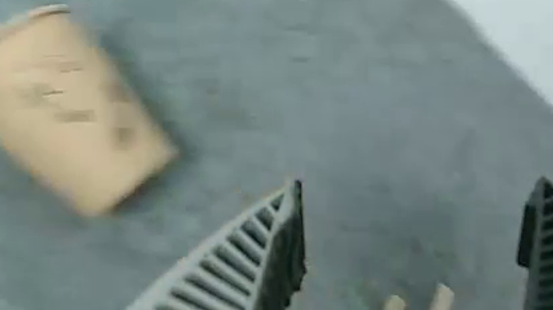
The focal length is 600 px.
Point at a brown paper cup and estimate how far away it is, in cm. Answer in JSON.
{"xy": [64, 128], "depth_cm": 27.9}
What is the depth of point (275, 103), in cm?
38.7
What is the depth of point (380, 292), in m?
0.369
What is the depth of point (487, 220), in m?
0.422
